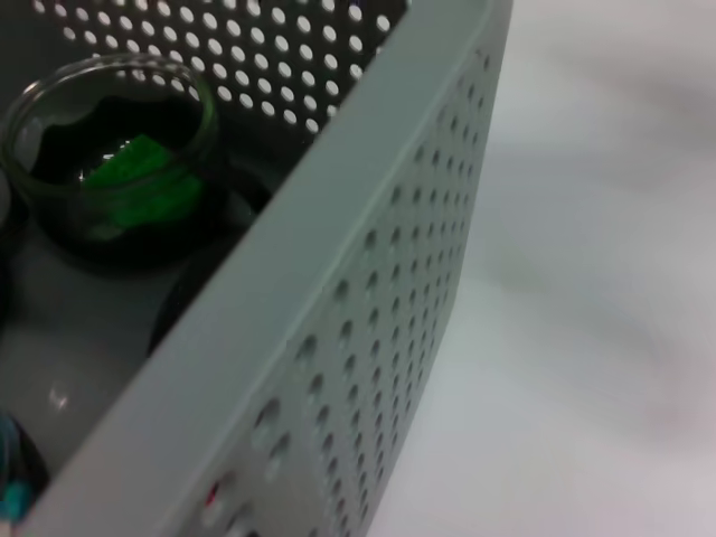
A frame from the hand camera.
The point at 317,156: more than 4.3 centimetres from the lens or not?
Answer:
yes
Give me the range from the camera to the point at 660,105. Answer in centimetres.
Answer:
30.8 centimetres
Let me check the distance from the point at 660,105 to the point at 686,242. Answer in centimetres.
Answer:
8.0 centimetres
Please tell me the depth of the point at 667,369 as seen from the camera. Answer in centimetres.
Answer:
22.9 centimetres
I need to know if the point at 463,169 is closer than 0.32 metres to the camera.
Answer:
yes
